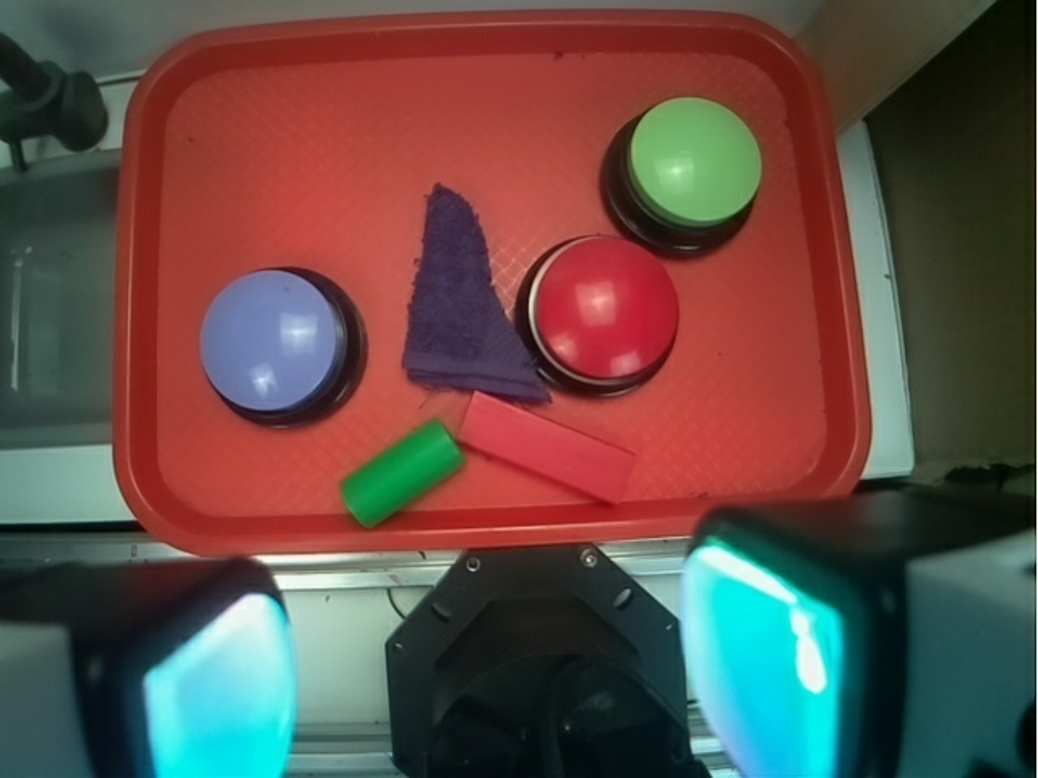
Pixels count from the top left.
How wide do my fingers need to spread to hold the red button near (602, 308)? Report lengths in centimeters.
Around 7.6 centimeters, I'd say.
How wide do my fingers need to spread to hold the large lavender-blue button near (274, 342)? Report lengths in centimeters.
Around 6.8 centimeters, I'd say.
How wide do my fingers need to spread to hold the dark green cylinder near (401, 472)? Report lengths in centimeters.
Around 2.9 centimeters, I'd say.
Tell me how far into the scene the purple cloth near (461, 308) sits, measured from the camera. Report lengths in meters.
About 0.288 meters from the camera.
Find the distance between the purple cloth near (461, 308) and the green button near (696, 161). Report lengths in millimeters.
146 millimeters or so.
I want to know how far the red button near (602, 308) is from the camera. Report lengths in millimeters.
Maybe 258 millimeters.
